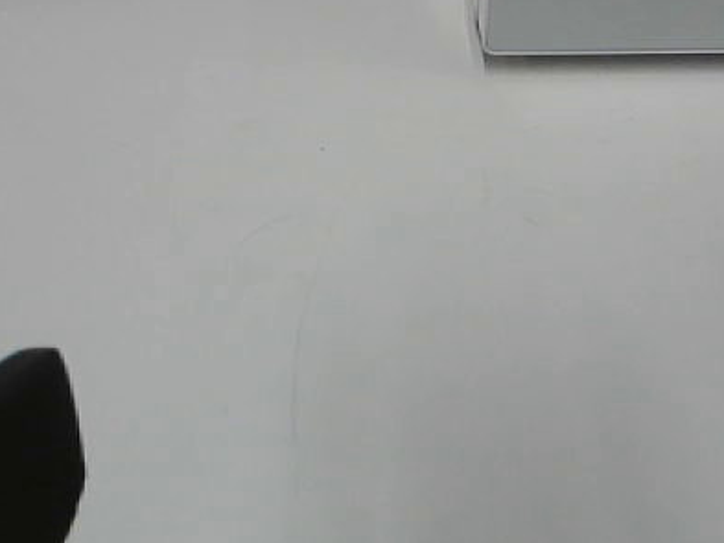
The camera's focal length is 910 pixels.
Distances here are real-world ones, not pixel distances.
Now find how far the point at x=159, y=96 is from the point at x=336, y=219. roughly 0.143 metres
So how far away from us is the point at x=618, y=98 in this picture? roughly 0.513 metres
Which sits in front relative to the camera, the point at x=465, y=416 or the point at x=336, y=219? the point at x=465, y=416
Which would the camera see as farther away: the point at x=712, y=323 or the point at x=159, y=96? the point at x=159, y=96
